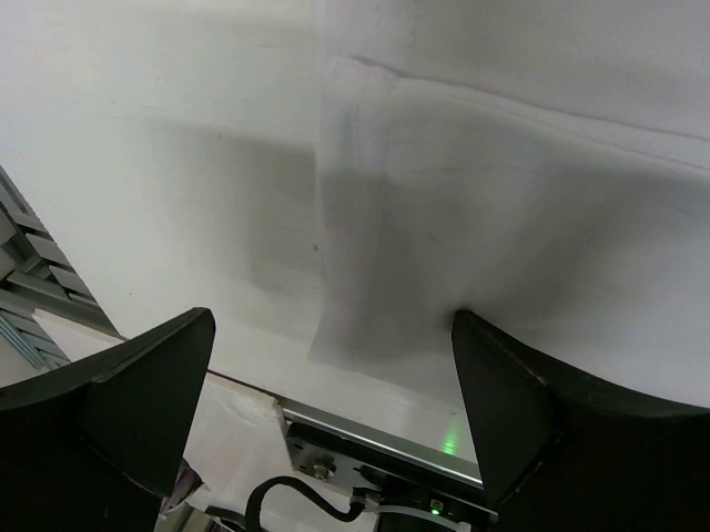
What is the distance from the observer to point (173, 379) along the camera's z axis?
0.387 feet

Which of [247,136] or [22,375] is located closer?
[247,136]

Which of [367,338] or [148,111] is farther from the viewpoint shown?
[367,338]

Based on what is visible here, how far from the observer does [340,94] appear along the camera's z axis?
0.350 ft

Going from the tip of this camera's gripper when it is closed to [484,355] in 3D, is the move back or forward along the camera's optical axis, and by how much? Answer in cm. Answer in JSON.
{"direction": "back", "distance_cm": 3.5}

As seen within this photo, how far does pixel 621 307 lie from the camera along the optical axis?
12.0 cm

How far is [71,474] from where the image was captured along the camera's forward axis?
7.5 centimetres

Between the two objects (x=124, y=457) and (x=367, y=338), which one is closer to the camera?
(x=124, y=457)

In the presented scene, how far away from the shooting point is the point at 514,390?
9.4cm

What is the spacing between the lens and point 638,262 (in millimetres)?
108

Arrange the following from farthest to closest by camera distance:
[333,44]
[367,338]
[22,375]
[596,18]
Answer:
[22,375] → [367,338] → [333,44] → [596,18]

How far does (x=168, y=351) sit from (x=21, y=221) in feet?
0.717

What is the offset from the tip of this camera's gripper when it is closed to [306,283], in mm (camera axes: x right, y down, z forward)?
(-10, -12, 18)

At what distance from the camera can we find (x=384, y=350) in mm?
182

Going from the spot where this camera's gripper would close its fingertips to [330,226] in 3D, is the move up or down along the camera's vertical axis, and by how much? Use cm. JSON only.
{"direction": "up", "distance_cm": 3.1}

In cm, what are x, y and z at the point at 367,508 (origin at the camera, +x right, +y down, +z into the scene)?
(1.3, 15.2, 27.5)

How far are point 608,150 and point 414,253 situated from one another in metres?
0.059

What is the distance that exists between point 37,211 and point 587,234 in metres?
0.233

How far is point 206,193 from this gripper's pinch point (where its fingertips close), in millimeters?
62

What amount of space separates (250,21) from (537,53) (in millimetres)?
65

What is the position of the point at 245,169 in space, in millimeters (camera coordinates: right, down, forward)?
(-32, -32, 137)

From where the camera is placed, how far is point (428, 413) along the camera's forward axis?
20.6 centimetres

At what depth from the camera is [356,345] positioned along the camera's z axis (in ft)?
0.612

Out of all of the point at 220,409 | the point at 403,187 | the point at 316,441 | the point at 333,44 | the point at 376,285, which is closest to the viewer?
the point at 333,44

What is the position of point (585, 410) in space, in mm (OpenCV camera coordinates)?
(37, 22, 66)

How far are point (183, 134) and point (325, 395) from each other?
15.3 cm

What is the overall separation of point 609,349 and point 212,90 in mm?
140
